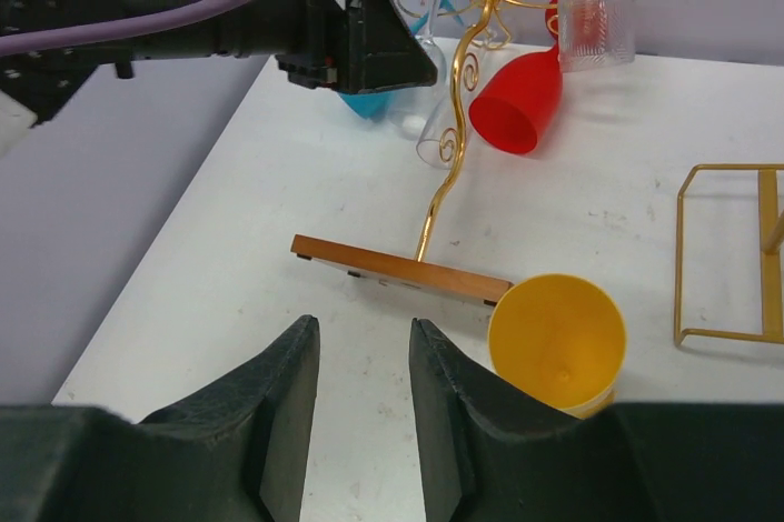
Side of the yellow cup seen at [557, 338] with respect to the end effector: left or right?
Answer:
right
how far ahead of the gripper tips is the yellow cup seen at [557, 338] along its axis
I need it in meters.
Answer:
0.103
